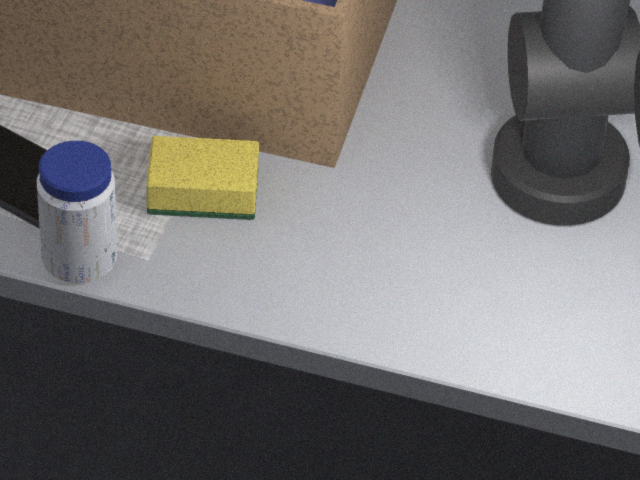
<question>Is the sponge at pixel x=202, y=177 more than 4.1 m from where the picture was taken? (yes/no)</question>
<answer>no</answer>
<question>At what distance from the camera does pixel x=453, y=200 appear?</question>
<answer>2.15 m</answer>
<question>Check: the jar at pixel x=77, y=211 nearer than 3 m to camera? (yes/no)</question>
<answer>yes</answer>
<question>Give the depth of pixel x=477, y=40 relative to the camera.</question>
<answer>2.28 m</answer>
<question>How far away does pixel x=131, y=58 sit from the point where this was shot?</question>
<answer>2.14 m</answer>
